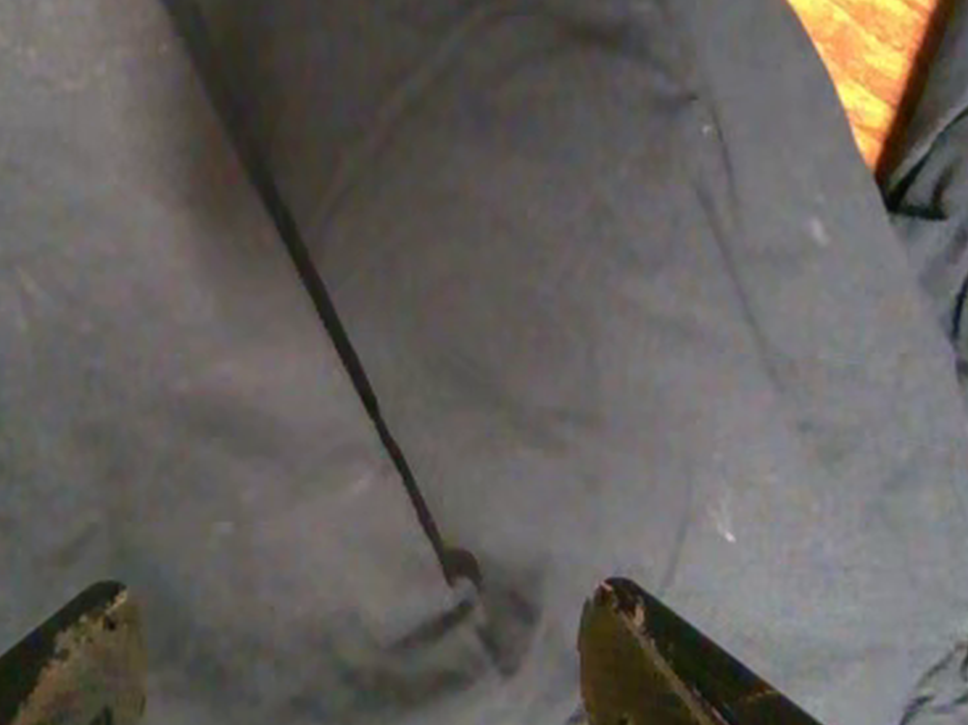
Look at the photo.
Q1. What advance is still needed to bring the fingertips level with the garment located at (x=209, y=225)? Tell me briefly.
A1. Looks like 118 millimeters.

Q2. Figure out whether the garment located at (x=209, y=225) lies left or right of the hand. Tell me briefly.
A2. Left for the garment located at (x=209, y=225).

